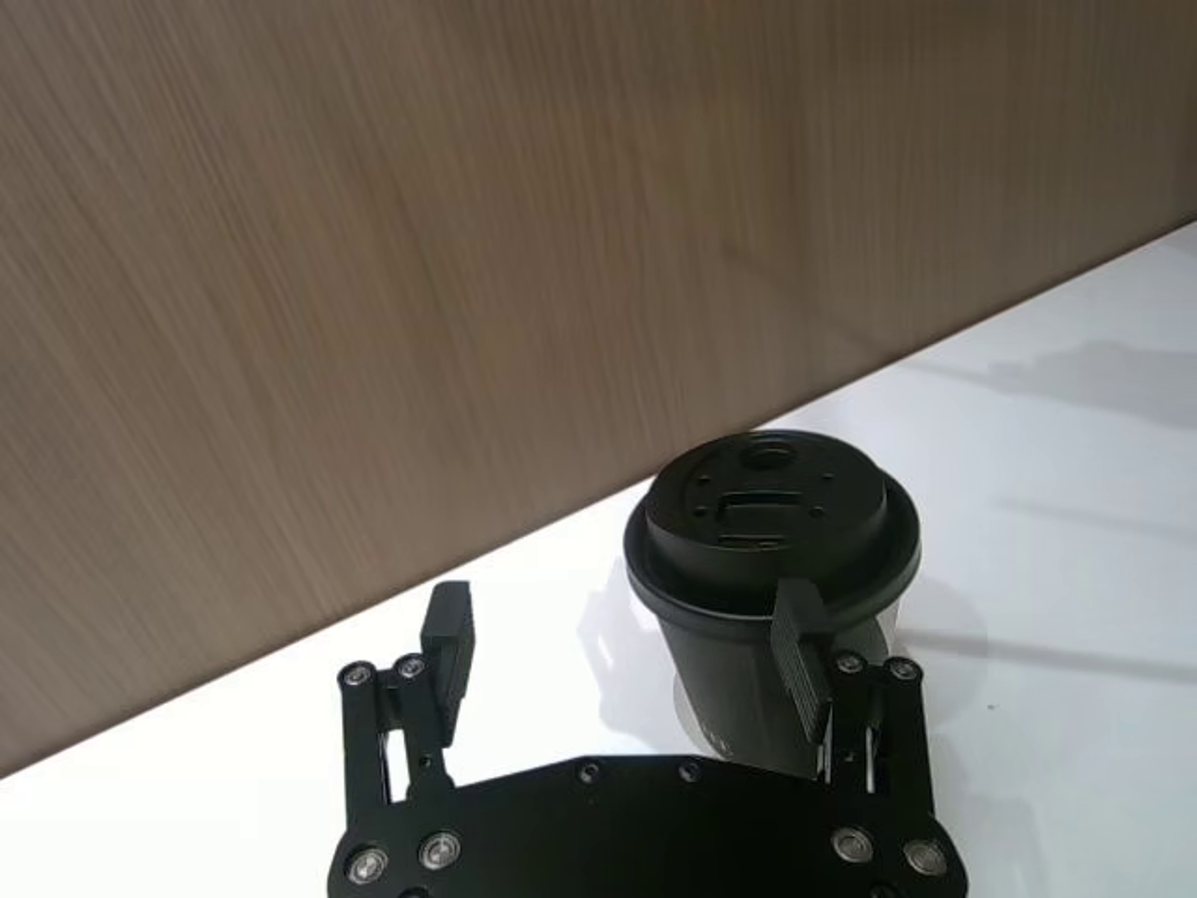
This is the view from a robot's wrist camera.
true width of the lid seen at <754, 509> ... 3.2 in
